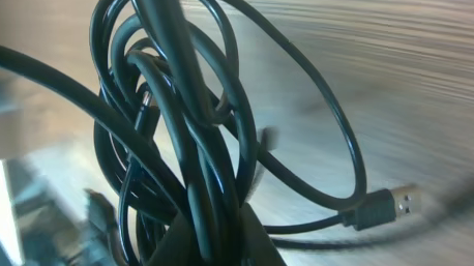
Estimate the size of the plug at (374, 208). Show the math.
Real span ≈ 4.3 cm
Endpoints: (343, 217), (419, 196)
Span in pixels = √((419 − 343)² + (217 − 196)²) = 79 px
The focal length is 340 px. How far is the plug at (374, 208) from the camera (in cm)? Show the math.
Distance from the camera = focal length × real span ÷ span in pixels = 340 × 4.3 ÷ 79 = 18.5 cm
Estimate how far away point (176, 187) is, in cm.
8.1
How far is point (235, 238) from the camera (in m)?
0.078
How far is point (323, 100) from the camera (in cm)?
20.4
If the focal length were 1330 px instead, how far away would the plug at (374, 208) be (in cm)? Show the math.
Distance from the camera = focal length × real span ÷ span in pixels = 1330 × 4.3 ÷ 79 = 72.4 cm
